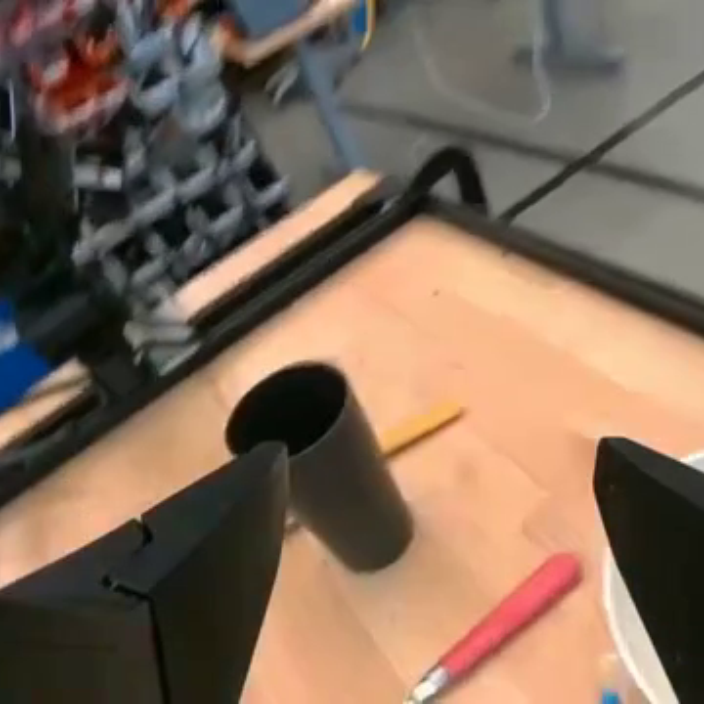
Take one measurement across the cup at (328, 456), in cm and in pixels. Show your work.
Actual size ≈ 14.2 cm
Endpoints: (258, 383), (410, 540)
Size in pixels = √((410 − 258)² + (540 − 383)²) = 219 px
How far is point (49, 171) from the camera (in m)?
0.41
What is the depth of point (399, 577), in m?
0.40
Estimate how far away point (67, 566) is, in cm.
6.3
